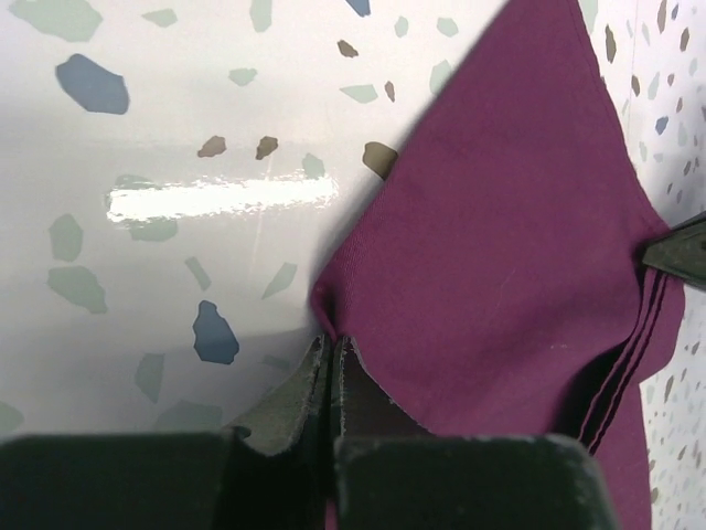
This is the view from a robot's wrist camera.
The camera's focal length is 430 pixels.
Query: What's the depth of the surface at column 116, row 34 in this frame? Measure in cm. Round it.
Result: ~10 cm
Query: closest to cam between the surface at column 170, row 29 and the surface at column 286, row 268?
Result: the surface at column 170, row 29
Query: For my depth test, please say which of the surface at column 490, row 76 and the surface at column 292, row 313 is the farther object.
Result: the surface at column 490, row 76
